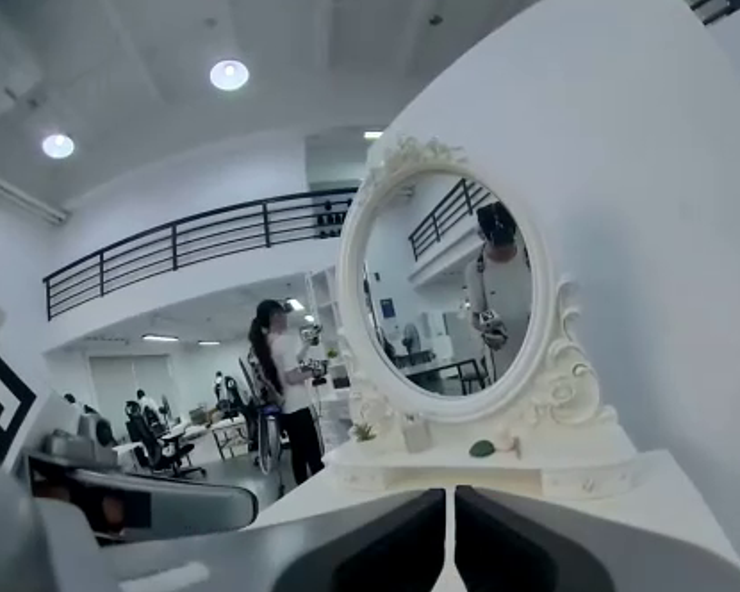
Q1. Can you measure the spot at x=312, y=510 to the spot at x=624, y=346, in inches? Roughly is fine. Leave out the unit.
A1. 37

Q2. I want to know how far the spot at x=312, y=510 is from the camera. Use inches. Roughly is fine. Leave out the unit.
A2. 22

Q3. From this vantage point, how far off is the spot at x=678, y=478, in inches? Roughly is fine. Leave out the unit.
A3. 8

